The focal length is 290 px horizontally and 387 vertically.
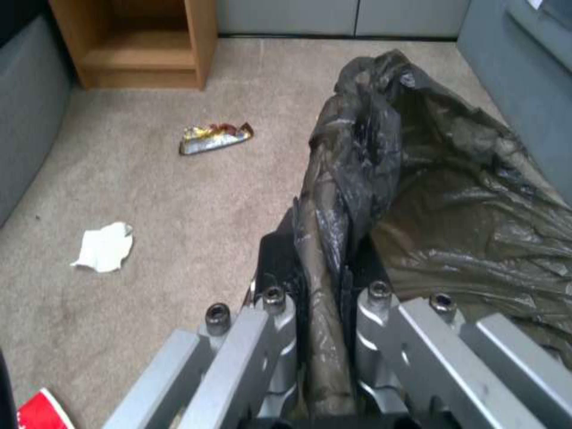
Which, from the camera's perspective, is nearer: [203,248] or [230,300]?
[230,300]

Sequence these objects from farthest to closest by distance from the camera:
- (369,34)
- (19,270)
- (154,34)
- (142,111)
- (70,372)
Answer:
(369,34) → (154,34) → (142,111) → (19,270) → (70,372)

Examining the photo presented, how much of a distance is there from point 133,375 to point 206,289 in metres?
0.166

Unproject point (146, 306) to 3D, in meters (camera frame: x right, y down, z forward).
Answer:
(-0.269, 0.131, 0.568)

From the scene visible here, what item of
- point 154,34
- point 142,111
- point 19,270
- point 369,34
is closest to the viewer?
point 19,270

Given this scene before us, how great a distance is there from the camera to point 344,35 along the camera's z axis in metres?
1.158

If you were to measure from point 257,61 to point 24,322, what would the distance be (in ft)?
2.889

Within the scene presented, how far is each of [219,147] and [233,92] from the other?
8.88 inches

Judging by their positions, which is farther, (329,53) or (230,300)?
(329,53)

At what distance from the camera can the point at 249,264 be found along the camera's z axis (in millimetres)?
618

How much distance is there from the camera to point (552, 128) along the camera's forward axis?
694mm

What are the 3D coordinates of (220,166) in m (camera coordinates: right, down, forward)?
(-0.168, -0.103, 0.776)

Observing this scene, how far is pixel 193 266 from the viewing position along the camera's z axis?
2.025 ft

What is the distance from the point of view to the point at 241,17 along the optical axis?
1.124 m

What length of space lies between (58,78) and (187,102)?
0.369 meters

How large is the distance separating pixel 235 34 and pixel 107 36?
0.457 metres

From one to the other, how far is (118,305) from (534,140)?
1.037m

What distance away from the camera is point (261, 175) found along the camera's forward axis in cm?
75.8

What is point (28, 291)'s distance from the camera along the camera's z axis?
582 millimetres

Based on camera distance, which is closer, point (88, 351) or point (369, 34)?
point (88, 351)

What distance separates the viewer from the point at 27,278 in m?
0.596

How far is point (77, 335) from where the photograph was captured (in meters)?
0.538

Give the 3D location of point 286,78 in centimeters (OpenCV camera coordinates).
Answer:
(1.0, -36.4, 100.9)
